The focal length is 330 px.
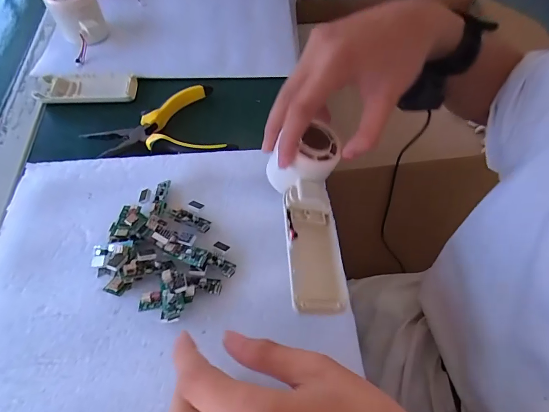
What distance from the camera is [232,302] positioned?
25.8 cm

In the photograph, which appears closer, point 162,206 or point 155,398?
point 155,398

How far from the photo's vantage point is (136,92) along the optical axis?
424 millimetres

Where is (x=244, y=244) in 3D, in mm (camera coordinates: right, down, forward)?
(-25, 32, 283)

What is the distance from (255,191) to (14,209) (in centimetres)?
20.3

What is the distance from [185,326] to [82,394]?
0.07 meters

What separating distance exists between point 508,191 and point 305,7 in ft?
1.85

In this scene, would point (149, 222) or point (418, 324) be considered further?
point (418, 324)

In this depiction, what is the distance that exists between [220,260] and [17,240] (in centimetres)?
16.4

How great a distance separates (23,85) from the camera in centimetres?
43.1

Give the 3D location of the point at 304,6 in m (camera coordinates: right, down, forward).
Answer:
(0.061, -0.397, 0.657)

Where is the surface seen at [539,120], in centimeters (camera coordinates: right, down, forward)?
(21.5, -6.9, 24.9)

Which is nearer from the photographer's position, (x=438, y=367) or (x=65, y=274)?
(x=65, y=274)

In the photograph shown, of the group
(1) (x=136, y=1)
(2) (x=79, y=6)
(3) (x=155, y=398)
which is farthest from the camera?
(1) (x=136, y=1)

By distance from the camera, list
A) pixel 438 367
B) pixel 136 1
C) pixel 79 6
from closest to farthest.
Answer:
pixel 438 367 → pixel 79 6 → pixel 136 1

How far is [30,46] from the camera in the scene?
0.47 metres

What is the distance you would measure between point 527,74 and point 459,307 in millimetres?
225

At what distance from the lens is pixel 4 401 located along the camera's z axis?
230 mm

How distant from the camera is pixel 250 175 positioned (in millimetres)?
326

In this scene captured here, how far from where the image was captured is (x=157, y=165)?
0.33 m

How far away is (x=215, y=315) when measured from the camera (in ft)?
0.83

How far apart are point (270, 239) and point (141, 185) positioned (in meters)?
0.14

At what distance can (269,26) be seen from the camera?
551 millimetres
